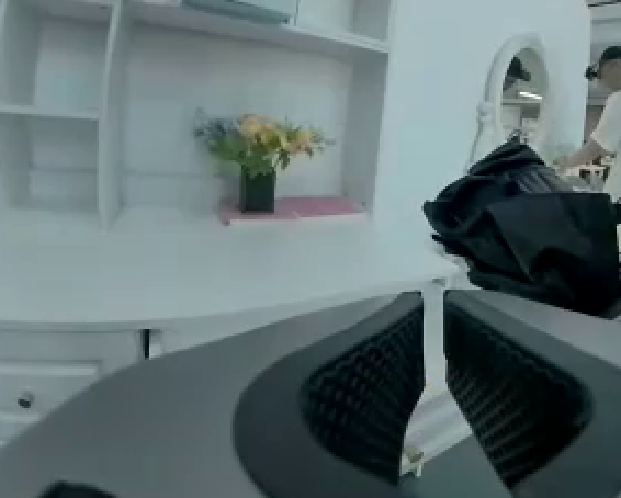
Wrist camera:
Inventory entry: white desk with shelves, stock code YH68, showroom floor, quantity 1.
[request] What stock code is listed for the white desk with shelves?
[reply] YH68
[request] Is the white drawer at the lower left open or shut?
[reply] The drawer is shut.
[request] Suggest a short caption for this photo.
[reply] Flowers on a white desk
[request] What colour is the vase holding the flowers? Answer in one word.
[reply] Black
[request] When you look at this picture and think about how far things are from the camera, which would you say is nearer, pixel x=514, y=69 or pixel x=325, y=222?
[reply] pixel x=325, y=222
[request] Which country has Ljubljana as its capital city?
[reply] Slovenia
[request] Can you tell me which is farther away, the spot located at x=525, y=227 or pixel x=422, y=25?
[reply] pixel x=422, y=25
